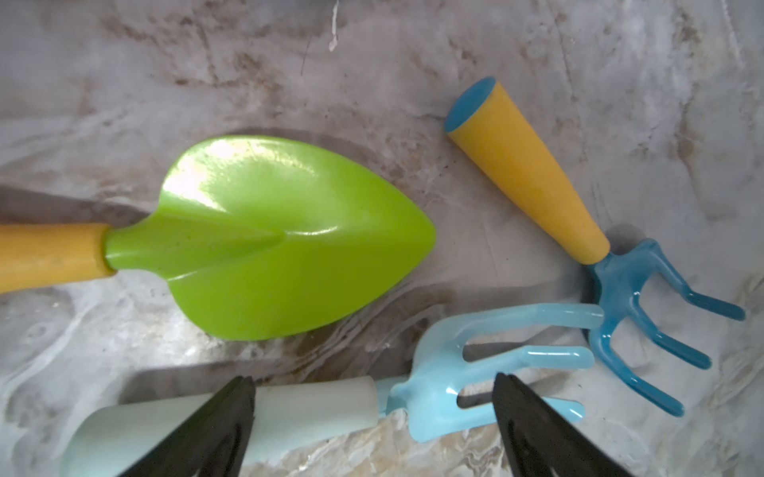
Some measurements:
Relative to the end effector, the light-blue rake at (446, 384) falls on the right.
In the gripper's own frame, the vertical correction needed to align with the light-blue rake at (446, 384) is 2.8 cm down.
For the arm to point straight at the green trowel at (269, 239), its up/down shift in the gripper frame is 4.0 cm up.
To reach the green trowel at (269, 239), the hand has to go left.
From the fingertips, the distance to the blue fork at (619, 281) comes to 14.8 cm.
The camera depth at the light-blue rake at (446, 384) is 12.7 cm.
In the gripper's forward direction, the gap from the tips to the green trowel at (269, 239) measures 3.1 cm.
